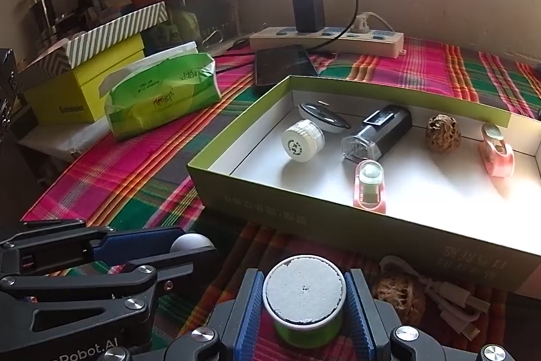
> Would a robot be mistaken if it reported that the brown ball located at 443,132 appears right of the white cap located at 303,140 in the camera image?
No.
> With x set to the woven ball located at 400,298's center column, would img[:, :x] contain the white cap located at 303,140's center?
Yes.
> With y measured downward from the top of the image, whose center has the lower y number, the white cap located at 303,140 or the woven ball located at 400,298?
The white cap.
